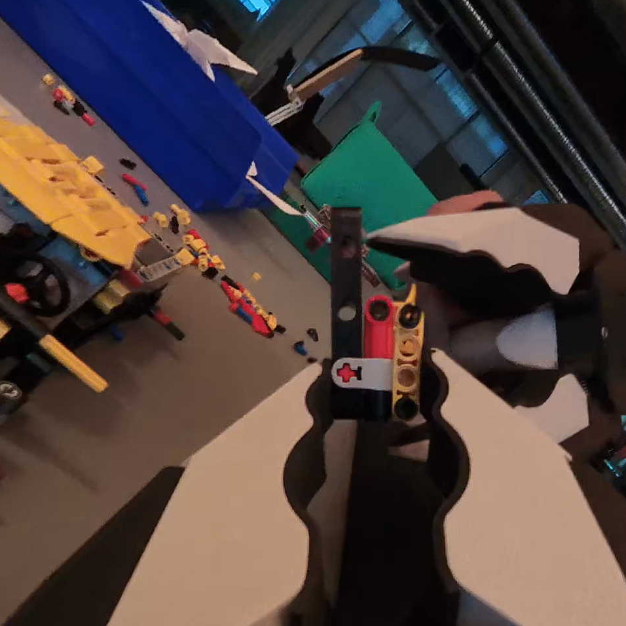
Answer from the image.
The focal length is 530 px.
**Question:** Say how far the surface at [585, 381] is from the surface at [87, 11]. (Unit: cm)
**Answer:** Roughly 53.8 cm

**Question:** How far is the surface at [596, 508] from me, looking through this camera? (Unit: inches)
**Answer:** Roughly 2.9 in

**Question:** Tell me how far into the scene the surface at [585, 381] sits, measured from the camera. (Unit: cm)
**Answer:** Roughly 20.7 cm

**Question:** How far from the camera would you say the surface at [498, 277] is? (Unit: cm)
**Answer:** Roughly 19.5 cm

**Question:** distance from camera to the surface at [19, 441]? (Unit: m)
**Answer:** Roughly 0.195 m

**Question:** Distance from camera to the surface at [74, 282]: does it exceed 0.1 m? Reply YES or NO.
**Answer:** YES

